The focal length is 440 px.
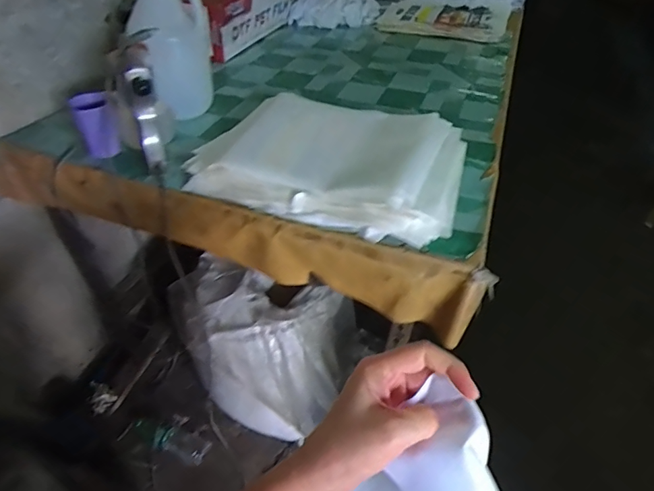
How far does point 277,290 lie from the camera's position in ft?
3.642

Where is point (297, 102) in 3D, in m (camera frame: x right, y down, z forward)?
(-0.061, -0.298, 0.915)

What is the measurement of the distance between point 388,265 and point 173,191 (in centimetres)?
38.3

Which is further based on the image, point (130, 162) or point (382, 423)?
point (130, 162)

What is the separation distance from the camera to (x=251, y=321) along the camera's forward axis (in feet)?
3.391

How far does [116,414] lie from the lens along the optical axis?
1.204 meters

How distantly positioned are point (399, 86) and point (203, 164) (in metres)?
0.571

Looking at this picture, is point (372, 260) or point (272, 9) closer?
point (372, 260)

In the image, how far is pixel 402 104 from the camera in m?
1.038

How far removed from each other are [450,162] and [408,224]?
0.686ft

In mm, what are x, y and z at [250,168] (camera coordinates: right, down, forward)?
(-128, -128, 737)

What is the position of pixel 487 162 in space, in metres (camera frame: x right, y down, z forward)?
(0.307, -0.160, 0.845)

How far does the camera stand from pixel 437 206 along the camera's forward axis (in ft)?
2.303

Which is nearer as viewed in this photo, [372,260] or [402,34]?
[372,260]

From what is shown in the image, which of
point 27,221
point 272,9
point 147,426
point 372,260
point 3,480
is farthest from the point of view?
point 272,9

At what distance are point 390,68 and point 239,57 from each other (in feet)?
1.378

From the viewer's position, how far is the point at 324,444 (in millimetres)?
294

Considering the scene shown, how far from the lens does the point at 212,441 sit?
119.6cm

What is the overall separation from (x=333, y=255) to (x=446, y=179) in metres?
0.247

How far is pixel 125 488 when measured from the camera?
1.083 meters

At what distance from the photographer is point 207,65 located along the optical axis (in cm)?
91.1

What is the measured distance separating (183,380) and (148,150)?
756 millimetres

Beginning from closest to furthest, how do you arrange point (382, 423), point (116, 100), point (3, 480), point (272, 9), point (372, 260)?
point (382, 423) < point (3, 480) < point (372, 260) < point (116, 100) < point (272, 9)
